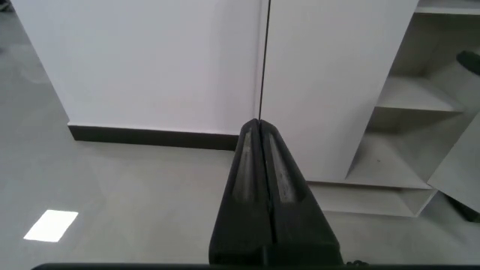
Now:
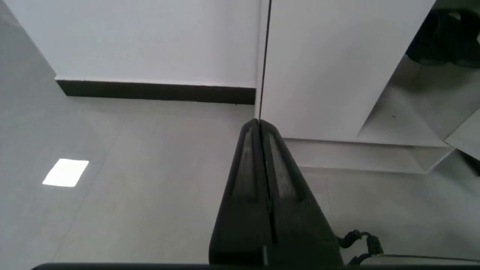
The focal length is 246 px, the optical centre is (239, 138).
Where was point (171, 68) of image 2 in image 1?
[176, 117]
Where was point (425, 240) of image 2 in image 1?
out of view
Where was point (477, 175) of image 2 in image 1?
[466, 219]
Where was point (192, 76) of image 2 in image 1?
[194, 124]
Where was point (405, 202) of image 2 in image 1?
[399, 244]
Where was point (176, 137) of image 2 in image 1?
[176, 180]
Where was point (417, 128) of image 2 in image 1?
[401, 171]
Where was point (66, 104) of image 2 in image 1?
[73, 149]
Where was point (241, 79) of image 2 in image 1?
[239, 127]
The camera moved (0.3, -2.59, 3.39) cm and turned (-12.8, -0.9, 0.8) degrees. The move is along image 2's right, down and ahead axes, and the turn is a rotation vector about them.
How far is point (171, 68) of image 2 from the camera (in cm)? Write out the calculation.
Match in image 1: (176, 117)
Lens distortion: small
Corrected for the turn = (176, 117) rotated by (12.8, 0.9, -0.8) degrees = (177, 61)
Parallax in y = 61 - 68 = -7 px, too small to triangulate
Depth by eye ≈ 52.2 cm
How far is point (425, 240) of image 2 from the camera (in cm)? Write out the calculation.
Match in image 1: out of view, so can't triangulate
Depth by eye ≈ 38.4 cm
